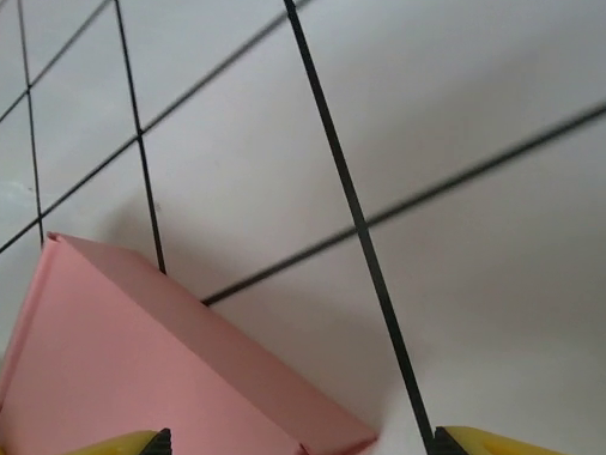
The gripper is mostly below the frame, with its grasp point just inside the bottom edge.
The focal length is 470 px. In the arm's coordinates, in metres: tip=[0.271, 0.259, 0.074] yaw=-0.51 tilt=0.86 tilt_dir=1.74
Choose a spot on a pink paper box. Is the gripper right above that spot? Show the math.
Pink paper box: pixel (116, 352)
Spot straight below the gripper: (425, 418)
Offset right in the picture ~ -0.099 m
Offset up in the picture ~ 0.021 m
Picture right, in the arm's axes = (cos(yaw), sin(yaw)) = (cos(-0.51), sin(-0.51)) = (0.873, -0.488)
Picture up, in the arm's axes = (-sin(yaw), cos(yaw)) = (0.488, 0.873)
Move = offset right * picture right + offset up * picture up = -0.099 * (0.873, -0.488) + 0.021 * (0.488, 0.873) = (-0.076, 0.067) m
New position = tip + move = (0.271, 0.259) + (-0.076, 0.067) = (0.195, 0.326) m
Distance to move = sqrt((-0.076)**2 + 0.067**2) = 0.101 m
Lined up (within 0.02 m)? 0.101 >= 0.02, so no
